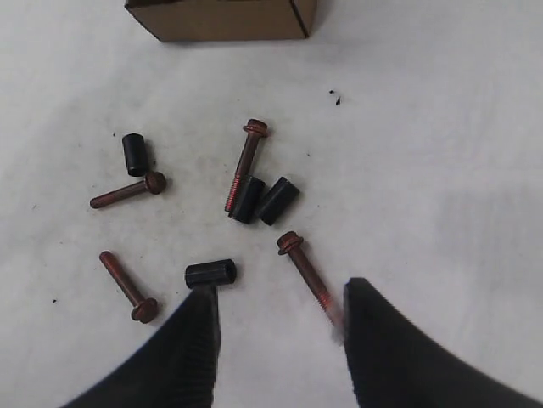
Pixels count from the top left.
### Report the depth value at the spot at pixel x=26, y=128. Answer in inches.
~16.5 inches

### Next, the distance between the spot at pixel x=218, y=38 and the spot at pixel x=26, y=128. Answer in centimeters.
~22.0 centimeters

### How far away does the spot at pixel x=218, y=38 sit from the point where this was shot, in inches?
~14.3 inches

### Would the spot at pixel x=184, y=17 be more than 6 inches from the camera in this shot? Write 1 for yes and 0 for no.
1

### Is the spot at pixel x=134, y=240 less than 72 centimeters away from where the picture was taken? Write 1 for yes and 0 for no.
1

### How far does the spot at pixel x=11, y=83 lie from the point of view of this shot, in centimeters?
~44.6 centimeters

